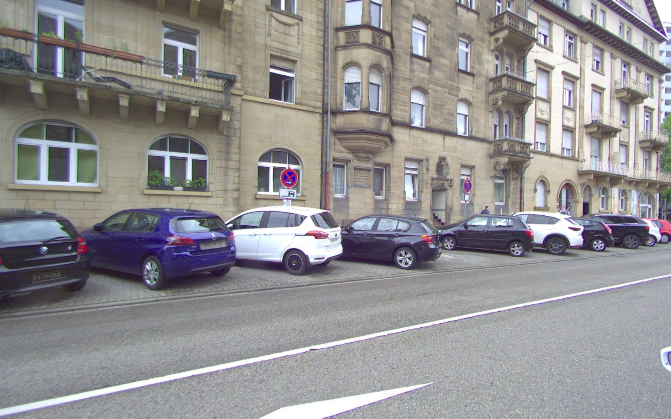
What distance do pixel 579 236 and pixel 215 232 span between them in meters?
14.7

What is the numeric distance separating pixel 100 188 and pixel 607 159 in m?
35.8

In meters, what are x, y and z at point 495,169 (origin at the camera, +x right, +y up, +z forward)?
(9.73, 2.32, 21.24)

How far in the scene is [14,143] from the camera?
10244 millimetres

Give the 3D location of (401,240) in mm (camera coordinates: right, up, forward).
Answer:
(1862, -832, 9787)

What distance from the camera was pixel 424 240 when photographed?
950 cm

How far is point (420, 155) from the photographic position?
1861 centimetres

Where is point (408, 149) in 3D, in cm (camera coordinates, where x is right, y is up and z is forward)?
(376, 297, 1807)

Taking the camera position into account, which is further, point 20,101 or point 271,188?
point 271,188

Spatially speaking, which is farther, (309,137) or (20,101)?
(309,137)

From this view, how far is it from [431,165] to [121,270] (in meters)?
15.4

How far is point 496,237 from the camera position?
13445 millimetres

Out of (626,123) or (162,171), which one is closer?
(162,171)

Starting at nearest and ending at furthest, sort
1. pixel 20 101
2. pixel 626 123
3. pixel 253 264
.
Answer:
pixel 253 264
pixel 20 101
pixel 626 123

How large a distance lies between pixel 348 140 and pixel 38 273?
12271mm

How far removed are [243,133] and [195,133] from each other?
74.5 inches

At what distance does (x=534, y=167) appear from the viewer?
79.0 feet

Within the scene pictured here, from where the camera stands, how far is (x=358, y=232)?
10.4 meters

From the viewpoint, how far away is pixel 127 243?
697 centimetres

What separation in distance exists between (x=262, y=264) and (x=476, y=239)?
881 cm

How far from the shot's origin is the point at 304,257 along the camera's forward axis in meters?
8.27

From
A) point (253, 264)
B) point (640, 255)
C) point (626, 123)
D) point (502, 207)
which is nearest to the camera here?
point (253, 264)

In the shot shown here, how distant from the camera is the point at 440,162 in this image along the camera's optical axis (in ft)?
64.5
